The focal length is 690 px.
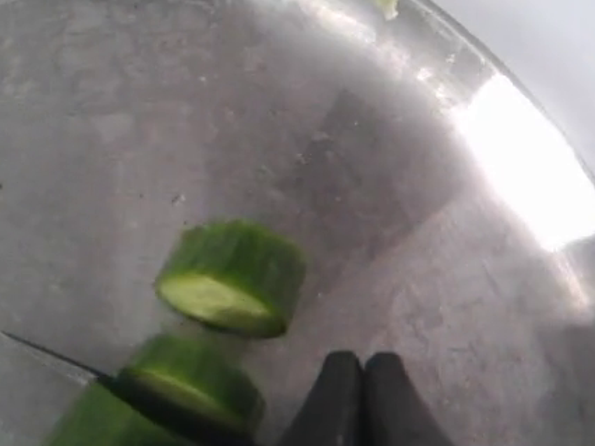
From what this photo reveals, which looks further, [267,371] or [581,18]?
[581,18]

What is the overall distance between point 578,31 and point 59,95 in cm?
13.5

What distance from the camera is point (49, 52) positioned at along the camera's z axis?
0.501ft

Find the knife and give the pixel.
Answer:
[133,396]

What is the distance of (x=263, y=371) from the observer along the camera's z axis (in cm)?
13.8

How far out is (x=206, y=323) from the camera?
139mm

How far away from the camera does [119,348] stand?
0.443ft

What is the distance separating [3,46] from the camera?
151 millimetres

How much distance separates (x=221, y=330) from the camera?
13.9cm

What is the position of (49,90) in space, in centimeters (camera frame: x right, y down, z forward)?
(-5.2, -2.8, 15.0)

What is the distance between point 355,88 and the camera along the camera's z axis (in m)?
0.16

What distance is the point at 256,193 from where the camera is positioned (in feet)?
0.50

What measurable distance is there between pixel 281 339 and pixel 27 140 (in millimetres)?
66

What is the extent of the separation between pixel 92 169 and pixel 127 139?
10mm

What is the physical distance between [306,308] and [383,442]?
6.0cm

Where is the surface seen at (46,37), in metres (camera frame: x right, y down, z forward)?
(-0.053, -0.040, 0.154)
